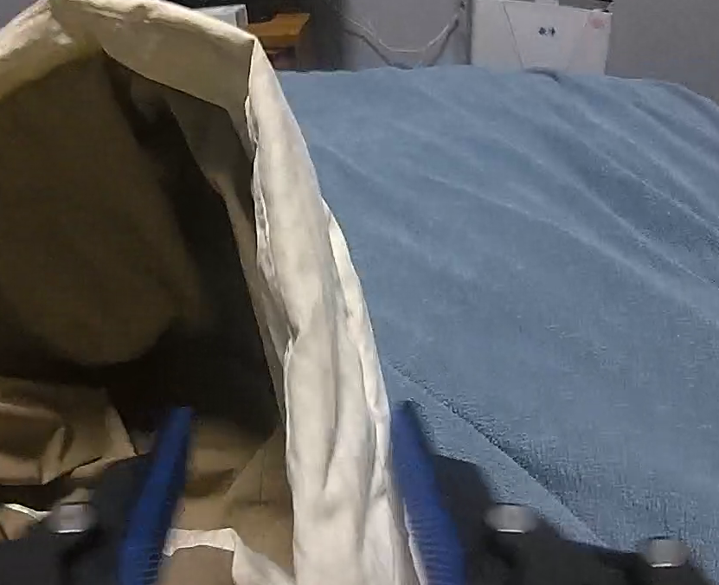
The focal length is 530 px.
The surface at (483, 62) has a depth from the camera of 1.254 metres.
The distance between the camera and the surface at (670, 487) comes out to 0.243 metres.
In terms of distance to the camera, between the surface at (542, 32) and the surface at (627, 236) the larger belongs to the surface at (542, 32).
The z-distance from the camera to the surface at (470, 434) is 0.278 metres.
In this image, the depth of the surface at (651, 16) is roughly 1.219 metres.
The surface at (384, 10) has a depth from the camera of 1.291 metres.
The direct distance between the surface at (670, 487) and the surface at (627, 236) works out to 0.215 metres.
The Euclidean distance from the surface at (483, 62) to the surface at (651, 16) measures 0.562 metres.
